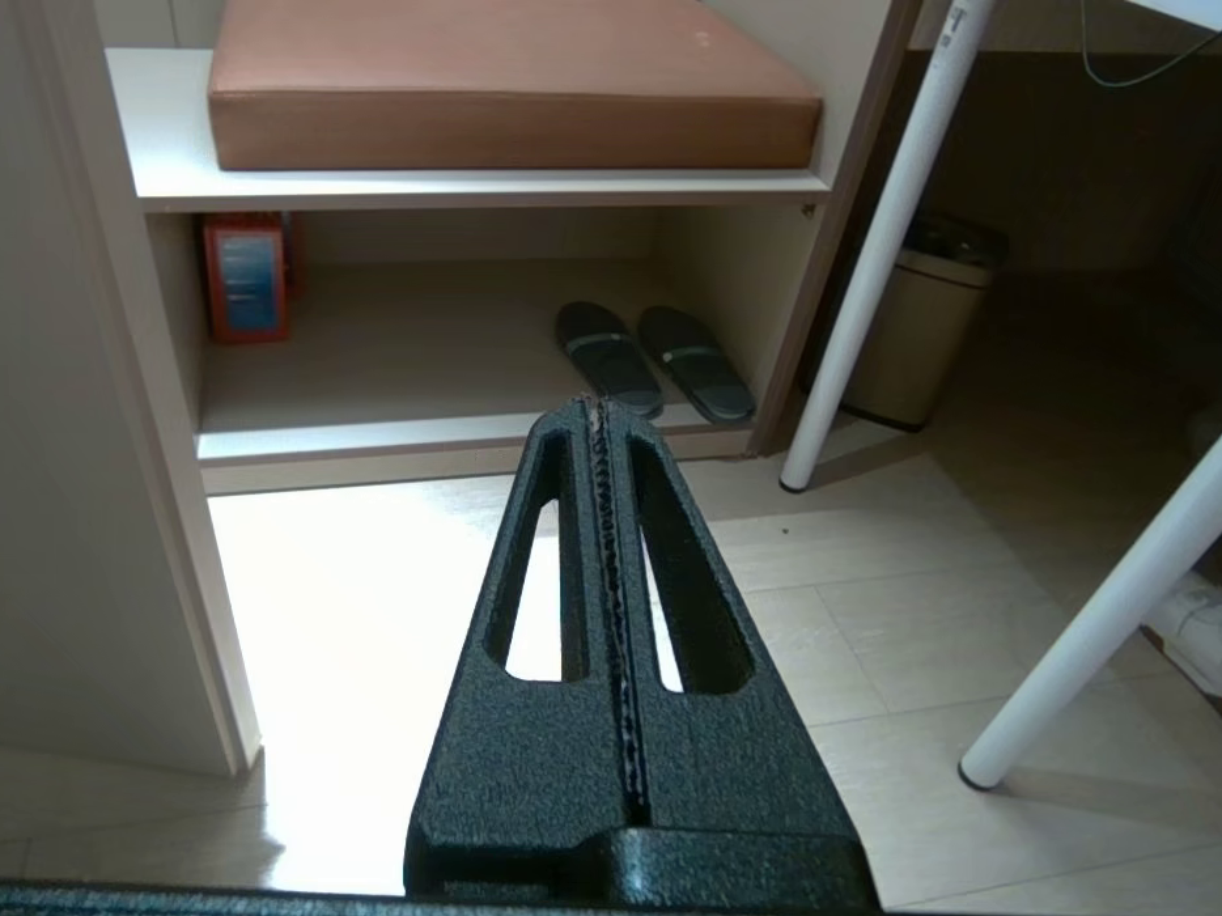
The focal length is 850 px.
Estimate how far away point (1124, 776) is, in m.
0.94
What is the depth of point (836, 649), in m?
1.04
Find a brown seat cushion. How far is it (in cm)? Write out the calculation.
Location: (506, 79)
Opposite edges: (208, 85), (811, 85)
Apparent size = 811 - 208 = 603 px
Physical size ≈ 68.4 cm
Depth = focal length · physical size / apparent size = 850 · 68.4 / 603 = 96.4 cm
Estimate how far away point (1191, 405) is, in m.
1.45
